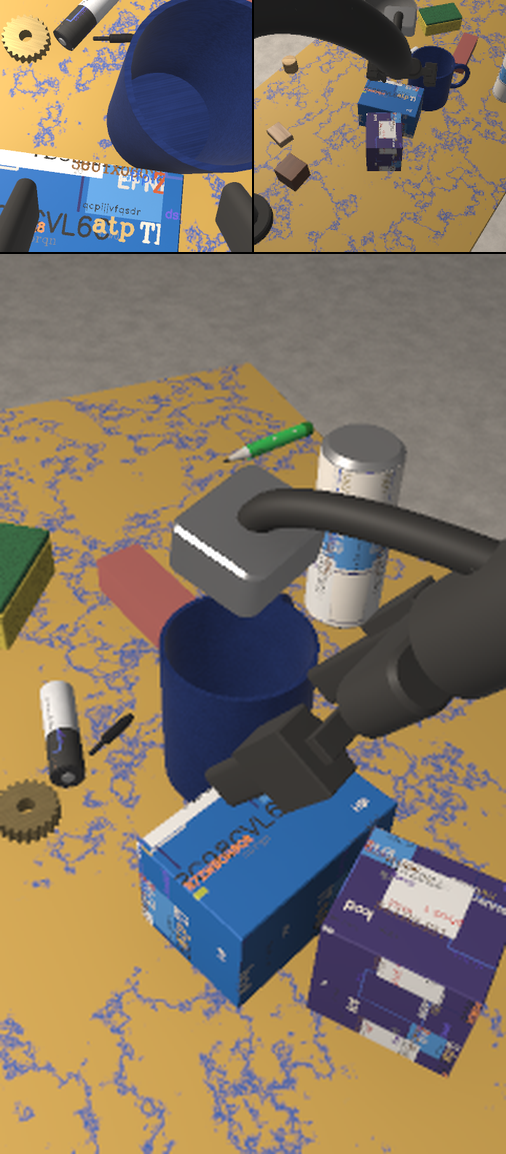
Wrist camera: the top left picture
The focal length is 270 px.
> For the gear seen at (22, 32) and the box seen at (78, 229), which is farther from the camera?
gear
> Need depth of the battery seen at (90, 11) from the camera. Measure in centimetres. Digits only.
20.8
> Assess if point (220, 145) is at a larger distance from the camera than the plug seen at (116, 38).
No
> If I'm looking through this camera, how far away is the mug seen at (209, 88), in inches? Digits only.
8.3
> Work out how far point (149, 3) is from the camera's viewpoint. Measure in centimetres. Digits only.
24.1
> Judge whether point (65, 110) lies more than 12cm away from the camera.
Yes
